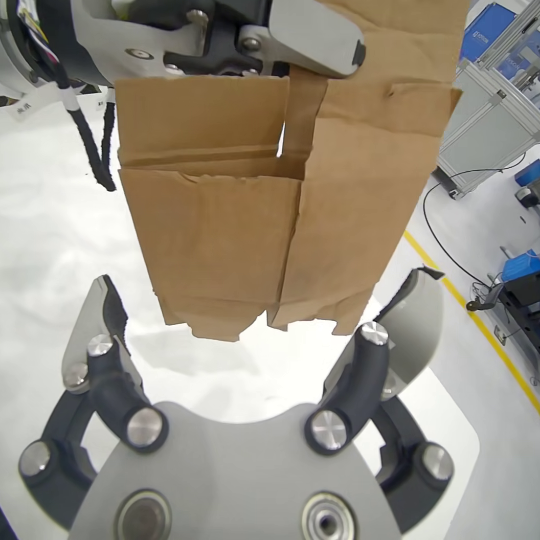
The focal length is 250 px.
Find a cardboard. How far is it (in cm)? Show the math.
Position in the image: (243, 231)
Endpoints: (121, 179), (435, 162)
Span in the image = √((435 − 121)² + (179 − 162)²) = 314 px
True span ≈ 15.3 cm
Depth = focal length × true span / span in the image = 250 × 15.3 / 314 = 12.2 cm
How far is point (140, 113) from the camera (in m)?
0.097
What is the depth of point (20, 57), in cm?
10.9
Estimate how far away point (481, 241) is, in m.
2.224
